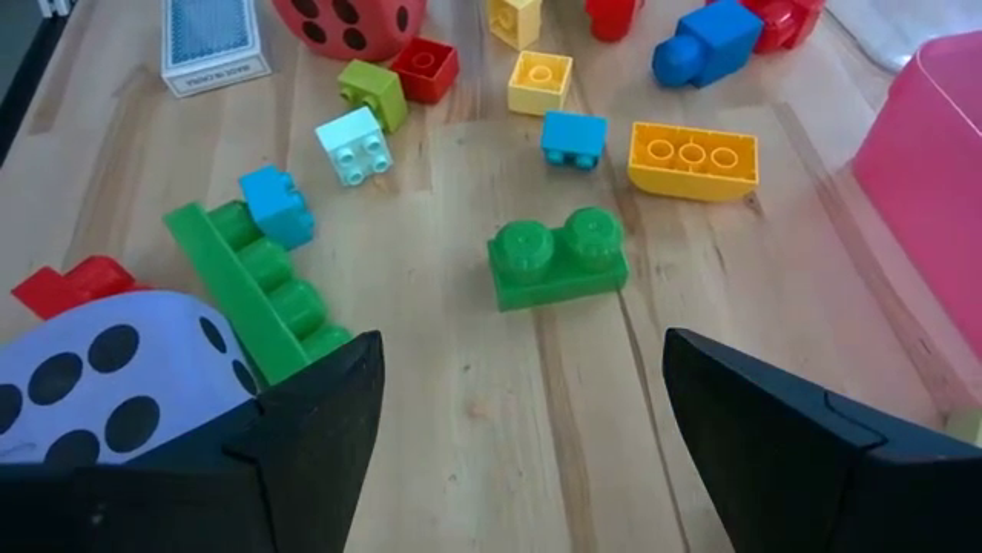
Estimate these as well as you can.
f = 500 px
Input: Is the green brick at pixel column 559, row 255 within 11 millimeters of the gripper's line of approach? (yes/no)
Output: No.
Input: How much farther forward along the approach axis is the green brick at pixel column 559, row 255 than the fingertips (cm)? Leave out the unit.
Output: 12.4
